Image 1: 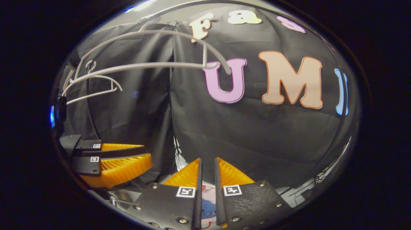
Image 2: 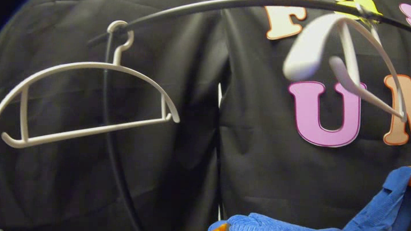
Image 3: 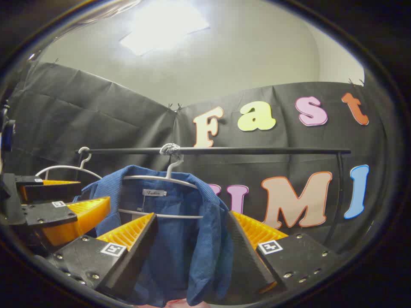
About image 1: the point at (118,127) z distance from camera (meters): 0.481
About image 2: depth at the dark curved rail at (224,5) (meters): 0.210
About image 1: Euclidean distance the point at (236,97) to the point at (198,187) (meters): 0.522
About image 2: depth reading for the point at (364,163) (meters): 0.479
